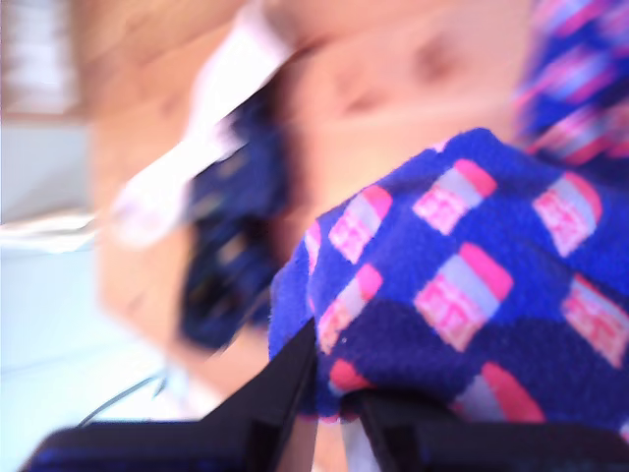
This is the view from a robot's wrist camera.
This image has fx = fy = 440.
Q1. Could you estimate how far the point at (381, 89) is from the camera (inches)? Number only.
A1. 11.1

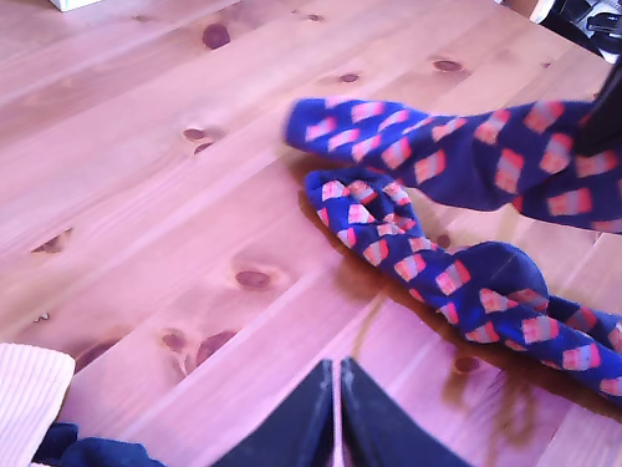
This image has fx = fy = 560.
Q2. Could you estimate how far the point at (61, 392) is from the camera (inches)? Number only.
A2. 11.7

